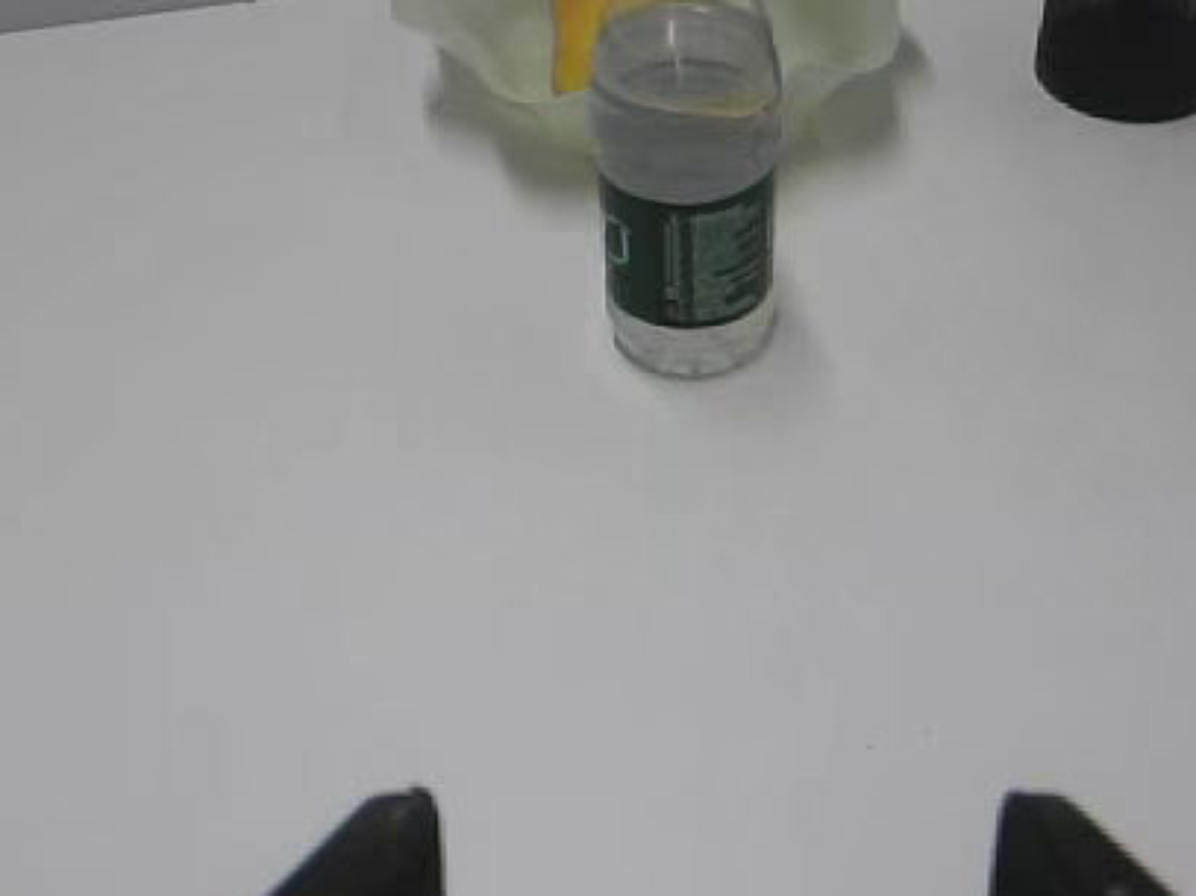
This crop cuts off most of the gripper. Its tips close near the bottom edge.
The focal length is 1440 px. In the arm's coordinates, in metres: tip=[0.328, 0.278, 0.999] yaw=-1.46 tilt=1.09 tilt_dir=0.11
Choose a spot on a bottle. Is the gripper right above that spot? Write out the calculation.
Bottle: pixel (689, 83)
Where the gripper would land: below the picture
Gap right in the picture ≈ -0.003 m
Gap up in the picture ≈ 0.315 m
Picture right, in the arm's axes = (cos(yaw), sin(yaw)) = (cos(-1.46), sin(-1.46)) = (0.111, -0.994)
Picture up, in the arm's axes = (-sin(yaw), cos(yaw)) = (0.994, 0.111)
Move = gap right * picture right + gap up * picture up = -0.003 * (0.111, -0.994) + 0.315 * (0.994, 0.111) = (0.313, 0.038) m
New position = tip + move = (0.328, 0.278) + (0.313, 0.038) = (0.641, 0.316) m
Distance to move = sqrt(0.313^2 + 0.038^2) = 0.315 m
Lined up (within 0.02 m)? 0.315 >= 0.02, so no
